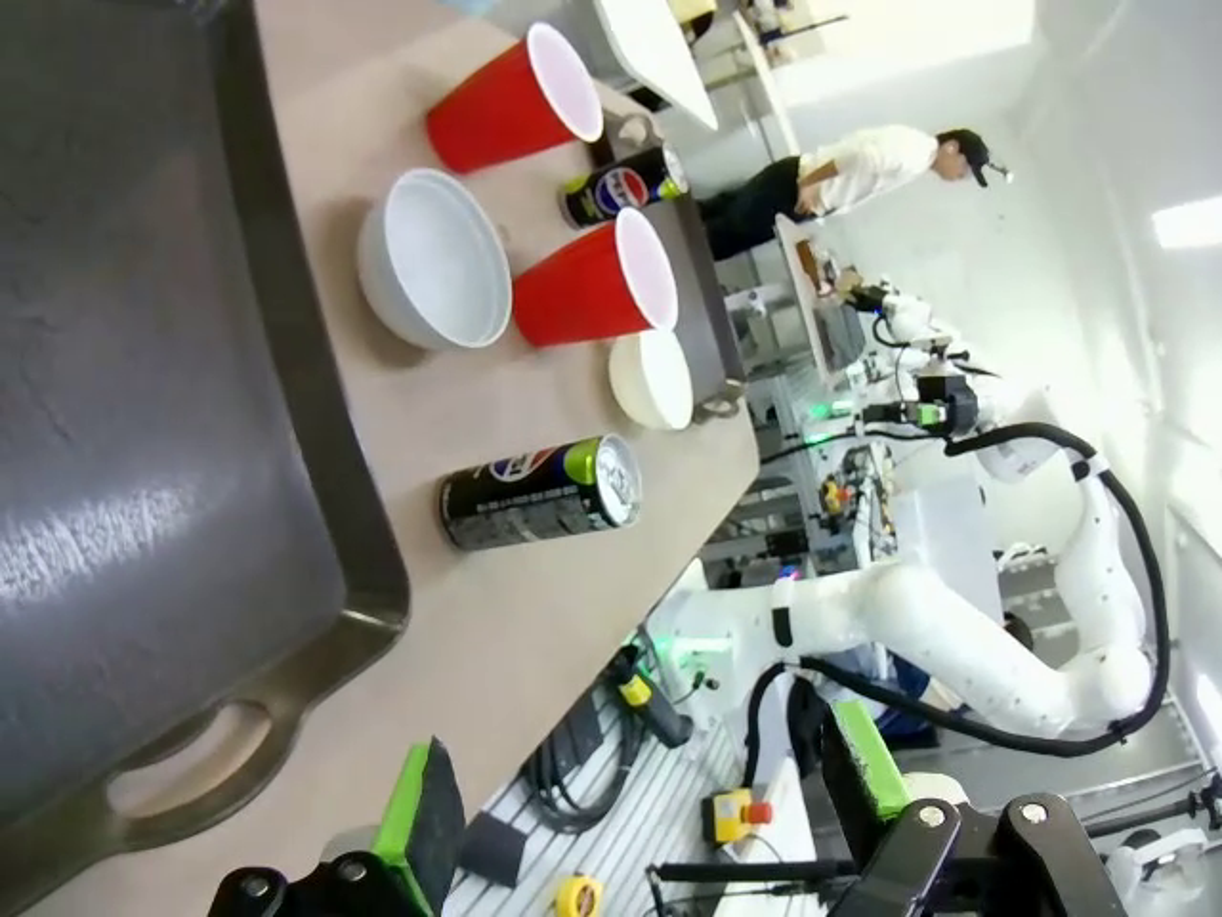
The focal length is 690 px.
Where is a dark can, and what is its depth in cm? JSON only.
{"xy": [575, 488], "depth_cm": 37.5}
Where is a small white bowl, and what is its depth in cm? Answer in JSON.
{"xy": [430, 253], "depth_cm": 43.3}
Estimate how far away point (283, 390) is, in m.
0.336
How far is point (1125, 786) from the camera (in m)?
3.196
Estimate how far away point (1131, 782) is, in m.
3.180
